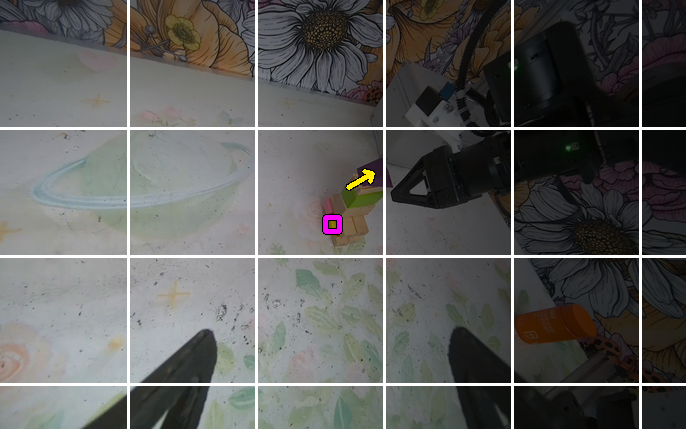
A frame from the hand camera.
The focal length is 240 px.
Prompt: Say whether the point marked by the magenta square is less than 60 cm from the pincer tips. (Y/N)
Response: Y

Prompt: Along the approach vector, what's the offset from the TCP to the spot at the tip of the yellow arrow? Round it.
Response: Around 27 cm to go.

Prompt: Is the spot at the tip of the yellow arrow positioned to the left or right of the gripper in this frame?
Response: I'm going with right.

